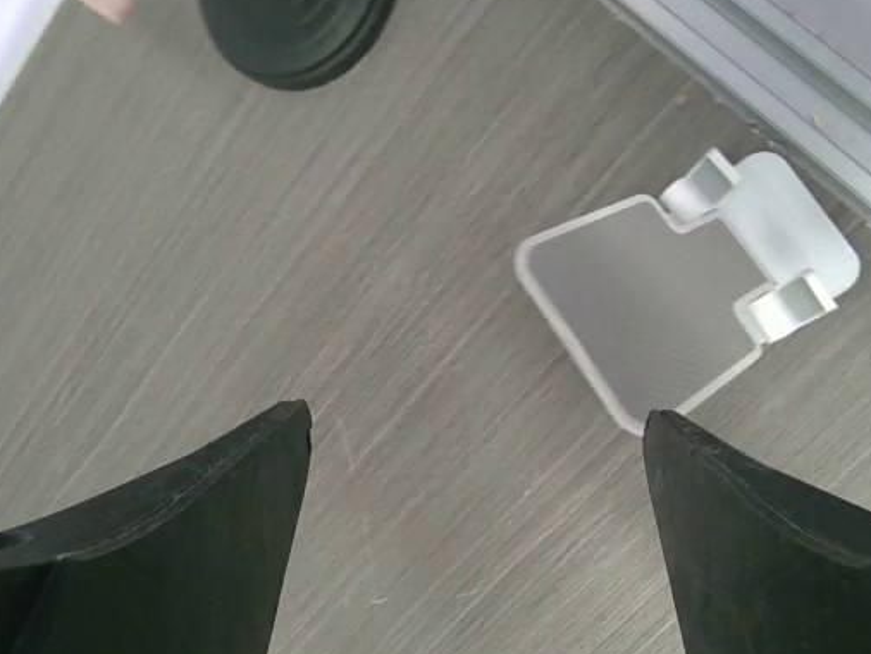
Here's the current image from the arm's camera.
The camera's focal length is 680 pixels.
State whether the white folding stand at (665, 293) appears left or right of the gripper.
A: right B: left
Answer: A
I need the approach-axis distance from the fingertips to the white folding stand at (665, 293).
A: 32 millimeters B: 62 millimeters
Answer: B
How far is the black disc-based phone stand at (298, 6) from where the fingertips are?
A: 128 millimeters B: 269 millimeters
Answer: B
